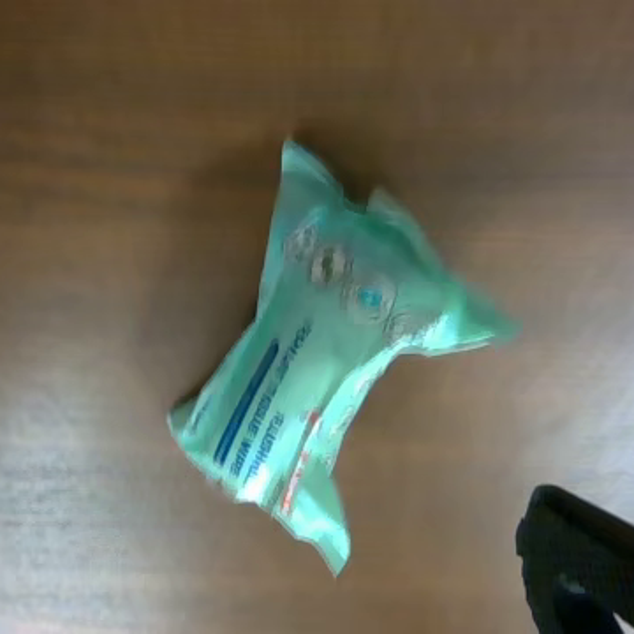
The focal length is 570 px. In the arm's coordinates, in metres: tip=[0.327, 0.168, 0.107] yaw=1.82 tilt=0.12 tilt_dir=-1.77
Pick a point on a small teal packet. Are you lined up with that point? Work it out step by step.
Small teal packet: at (365, 302)
Going straight down, the gripper lands at: (269, 326)
Gap right in the image ≈ 0.026 m
Gap up in the image ≈ 0.012 m
Image right, in the arm's axes = (cos(yaw), sin(yaw)) = (cos(1.82), sin(1.82)) = (-0.247, 0.969)
Image up, in the arm's axes = (-sin(yaw), cos(yaw)) = (-0.969, -0.247)
Move = gap right × image right + gap up × image up = 0.026 × (-0.247, 0.969) + 0.012 × (-0.969, -0.247) = (-0.018, 0.022) m
Target = tip + move = (0.327, 0.168) + (-0.018, 0.022) = (0.309, 0.190) m
Distance to move = √((-0.018)² + 0.022²) = 0.028 m
Lined up (within 0.02 m)? 0.028 ≥ 0.02, so no
